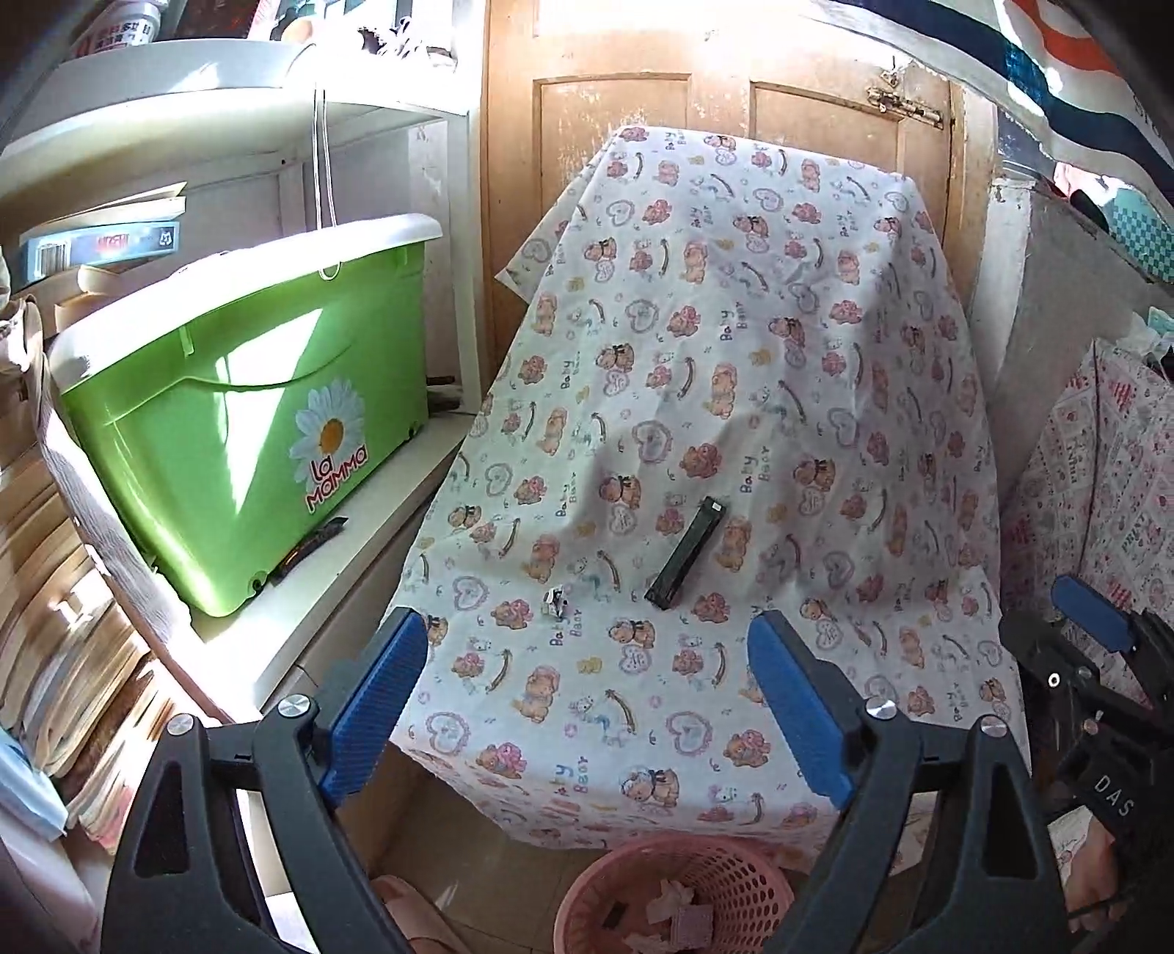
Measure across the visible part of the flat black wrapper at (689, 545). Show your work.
Real span ≈ 10.5 cm
Edge pixels: (654, 605), (717, 500)
Apparent span = √((717 − 654)² + (605 − 500)²) = 122 px
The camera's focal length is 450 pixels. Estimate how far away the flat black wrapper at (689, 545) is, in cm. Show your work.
Distance from the camera = focal length × real span / apparent span = 450 × 10.5 / 122 = 38.7 cm
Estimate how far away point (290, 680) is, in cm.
31.0
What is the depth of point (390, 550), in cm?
44.8
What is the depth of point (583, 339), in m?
0.43
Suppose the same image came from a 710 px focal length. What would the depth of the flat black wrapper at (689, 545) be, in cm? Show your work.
Distance from the camera = focal length × real span / apparent span = 710 × 10.5 / 122 = 61.1 cm
